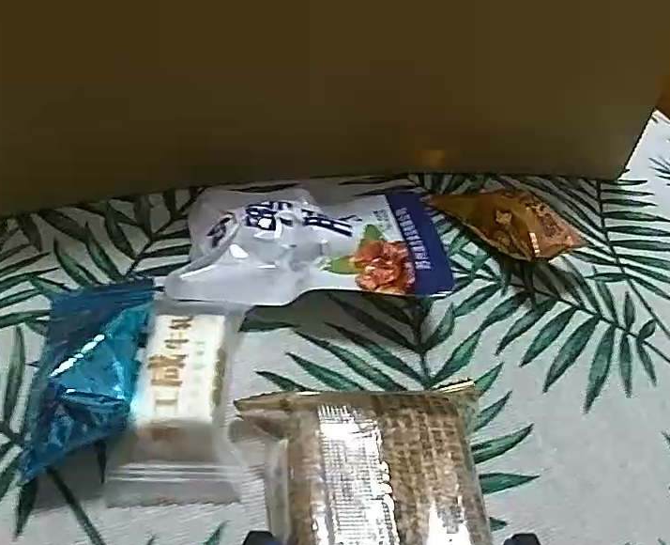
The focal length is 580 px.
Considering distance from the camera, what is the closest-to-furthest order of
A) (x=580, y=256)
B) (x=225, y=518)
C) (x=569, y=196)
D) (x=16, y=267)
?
(x=225, y=518), (x=16, y=267), (x=580, y=256), (x=569, y=196)

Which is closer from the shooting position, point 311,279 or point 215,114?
point 311,279

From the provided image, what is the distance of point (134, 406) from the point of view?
0.433 ft

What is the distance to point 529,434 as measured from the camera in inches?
6.17

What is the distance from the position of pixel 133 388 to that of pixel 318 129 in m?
0.131

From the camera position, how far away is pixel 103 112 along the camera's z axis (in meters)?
0.193

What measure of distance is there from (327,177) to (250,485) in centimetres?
14.5

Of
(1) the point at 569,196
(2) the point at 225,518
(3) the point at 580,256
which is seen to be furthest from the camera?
(1) the point at 569,196

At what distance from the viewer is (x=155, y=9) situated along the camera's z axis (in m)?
0.172

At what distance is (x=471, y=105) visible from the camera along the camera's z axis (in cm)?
23.5

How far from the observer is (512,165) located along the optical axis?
266 millimetres

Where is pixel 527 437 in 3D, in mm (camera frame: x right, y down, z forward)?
(56, 47, 156)

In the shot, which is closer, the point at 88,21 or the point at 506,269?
the point at 88,21

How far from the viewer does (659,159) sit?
33.3 cm

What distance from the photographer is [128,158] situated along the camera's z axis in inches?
8.26

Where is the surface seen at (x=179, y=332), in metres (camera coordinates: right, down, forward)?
(-0.042, 0.015, 0.152)

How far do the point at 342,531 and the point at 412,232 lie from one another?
11.5 centimetres

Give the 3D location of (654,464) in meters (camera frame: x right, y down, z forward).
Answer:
(0.100, 0.056, 0.153)

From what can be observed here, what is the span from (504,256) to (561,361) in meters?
0.054

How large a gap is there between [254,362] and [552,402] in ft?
0.302

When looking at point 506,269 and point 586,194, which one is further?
point 586,194

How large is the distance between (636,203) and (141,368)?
0.841 ft

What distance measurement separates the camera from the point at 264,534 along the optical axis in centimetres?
10.6
